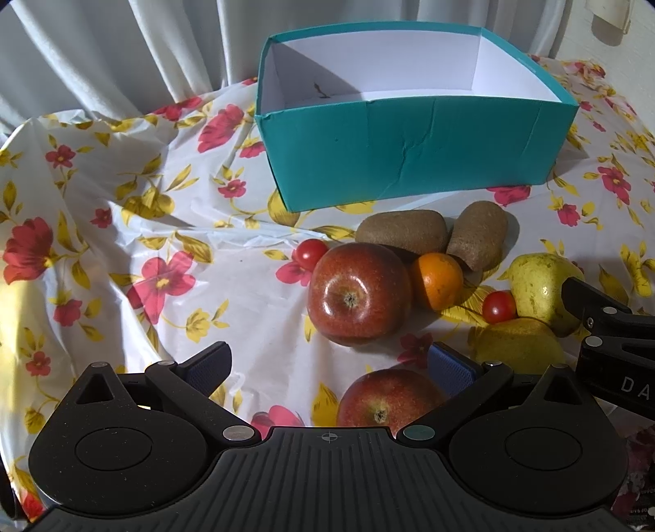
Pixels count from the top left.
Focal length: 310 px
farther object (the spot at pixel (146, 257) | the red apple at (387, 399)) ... spot at pixel (146, 257)
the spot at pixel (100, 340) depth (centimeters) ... 23.4
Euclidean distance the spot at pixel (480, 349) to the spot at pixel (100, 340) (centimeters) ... 32.6
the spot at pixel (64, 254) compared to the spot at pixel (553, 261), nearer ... spot at pixel (553, 261)
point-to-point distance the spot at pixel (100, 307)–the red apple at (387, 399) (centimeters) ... 27.7
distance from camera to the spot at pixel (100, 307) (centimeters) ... 24.4
